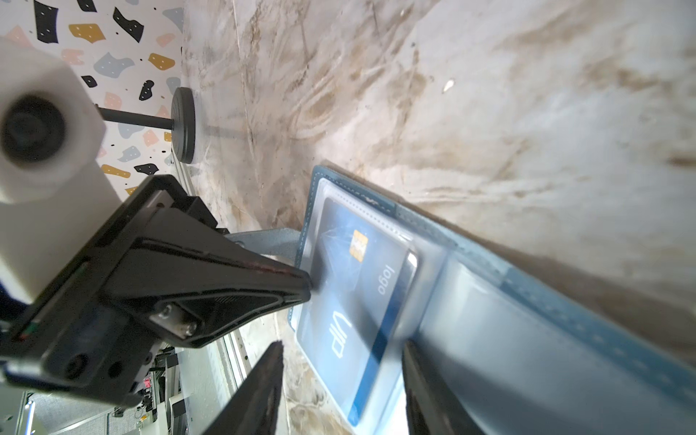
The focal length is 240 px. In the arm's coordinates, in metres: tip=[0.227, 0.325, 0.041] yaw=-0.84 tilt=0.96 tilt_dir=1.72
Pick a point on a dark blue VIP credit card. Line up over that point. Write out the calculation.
Dark blue VIP credit card: at (361, 270)
Going straight down, the gripper lands at: (361, 344)
Error right in the image ~ 0.001 m
Error up in the image ~ 0.029 m
Image right, in the arm's axes = (cos(yaw), sin(yaw)) = (cos(-0.84), sin(-0.84)) = (0.667, -0.745)
Image up, in the arm's axes = (-sin(yaw), cos(yaw)) = (0.745, 0.667)
Move = error right * image right + error up * image up = 0.001 * (0.667, -0.745) + 0.029 * (0.745, 0.667) = (0.022, 0.019) m
New position = tip + move = (0.227, 0.325) + (0.022, 0.019) = (0.249, 0.344) m
Distance to move = sqrt(0.022**2 + 0.019**2) = 0.029 m
Lined up to begin with (within 0.02 m)? 0.029 >= 0.02, so no
